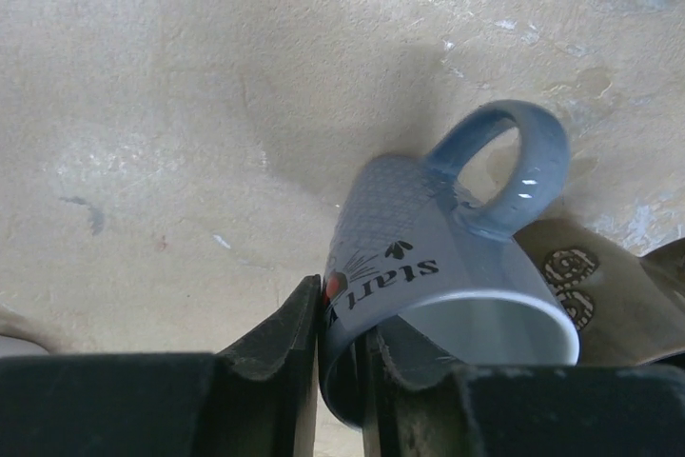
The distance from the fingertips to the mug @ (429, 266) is 57 mm.
